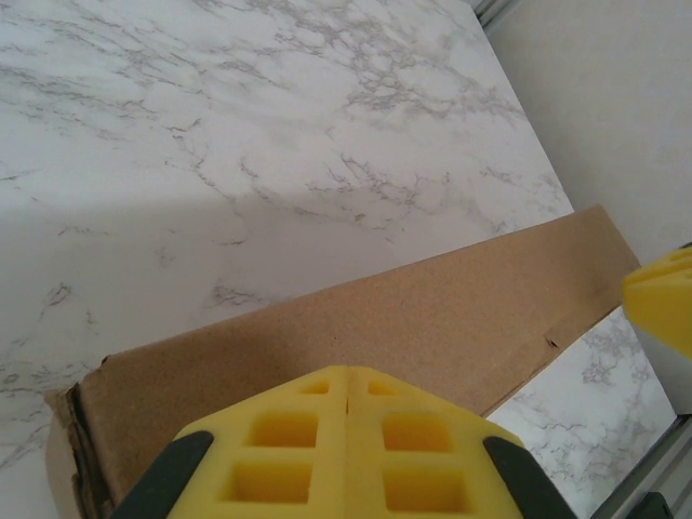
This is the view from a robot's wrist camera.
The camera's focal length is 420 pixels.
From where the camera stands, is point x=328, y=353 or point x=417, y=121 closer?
point x=328, y=353
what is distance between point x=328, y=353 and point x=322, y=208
I'd say 24.1 cm.
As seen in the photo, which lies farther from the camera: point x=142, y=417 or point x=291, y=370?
Point x=291, y=370 sits farther back.
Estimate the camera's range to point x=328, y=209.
34.9 cm, roughly.
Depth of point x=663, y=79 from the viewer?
Maybe 58.1 cm.
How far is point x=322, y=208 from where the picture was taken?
Its depth is about 34.6 cm.
